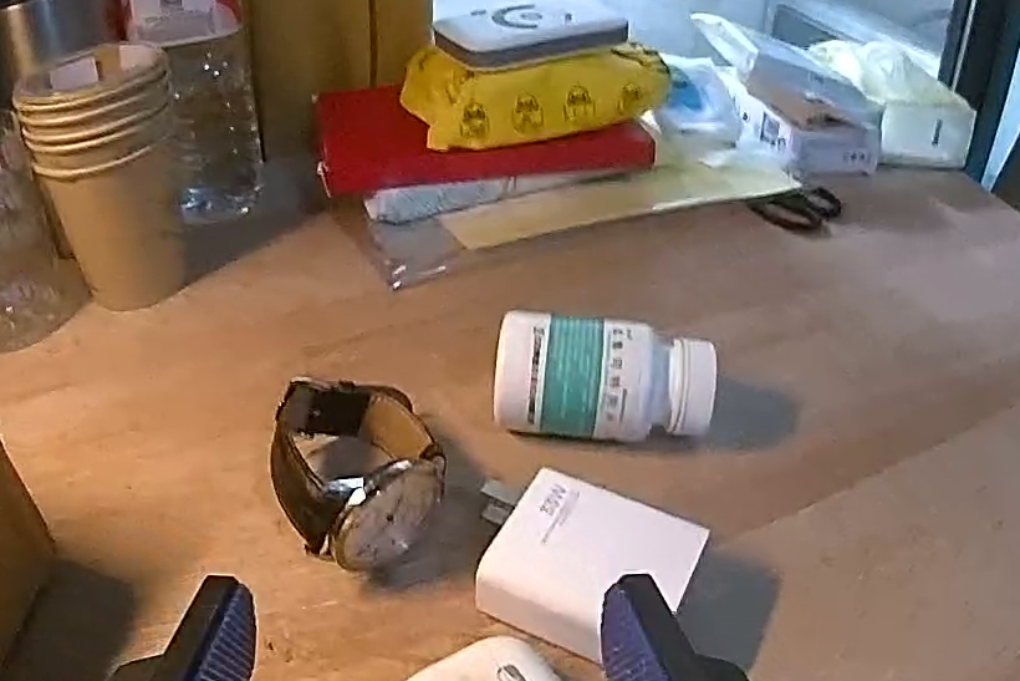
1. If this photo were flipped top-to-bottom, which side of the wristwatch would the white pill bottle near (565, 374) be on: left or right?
right
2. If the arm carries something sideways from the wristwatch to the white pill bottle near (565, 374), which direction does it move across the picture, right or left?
right
